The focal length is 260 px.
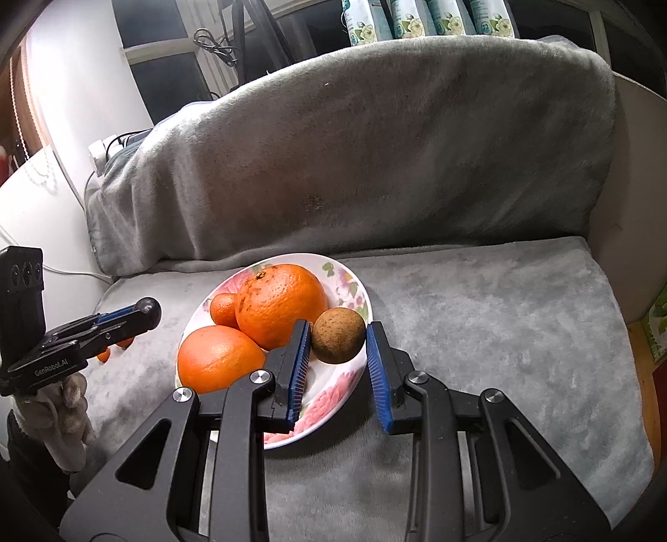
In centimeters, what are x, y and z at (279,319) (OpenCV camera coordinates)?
(-3.7, 3.8, 16.8)

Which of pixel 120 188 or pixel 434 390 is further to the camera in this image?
pixel 120 188

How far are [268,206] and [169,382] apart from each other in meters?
0.22

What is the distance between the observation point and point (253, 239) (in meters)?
0.30

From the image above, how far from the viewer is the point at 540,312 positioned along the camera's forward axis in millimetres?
151

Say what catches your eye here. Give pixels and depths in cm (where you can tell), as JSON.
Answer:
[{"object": "grey blanket", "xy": [480, 317], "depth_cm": 17.1}, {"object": "brown round fruit", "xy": [338, 337], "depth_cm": 12.3}, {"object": "white cable", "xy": [63, 271]}]

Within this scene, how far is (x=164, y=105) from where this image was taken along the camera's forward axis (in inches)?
23.72

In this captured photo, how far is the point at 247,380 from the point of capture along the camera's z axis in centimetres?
7.5

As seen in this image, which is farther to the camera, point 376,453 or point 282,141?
point 282,141

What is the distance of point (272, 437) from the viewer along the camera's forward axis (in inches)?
5.02

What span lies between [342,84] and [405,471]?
26.8 cm

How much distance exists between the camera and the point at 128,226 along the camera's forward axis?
0.33 m

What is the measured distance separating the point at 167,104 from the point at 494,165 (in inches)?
38.11

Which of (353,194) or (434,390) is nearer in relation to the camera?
(434,390)

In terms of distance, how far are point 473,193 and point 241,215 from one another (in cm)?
23.9

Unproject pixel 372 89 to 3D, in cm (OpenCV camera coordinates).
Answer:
(2.9, -13.1, 16.0)

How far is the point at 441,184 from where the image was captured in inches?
7.91

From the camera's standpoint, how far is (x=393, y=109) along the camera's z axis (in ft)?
0.55
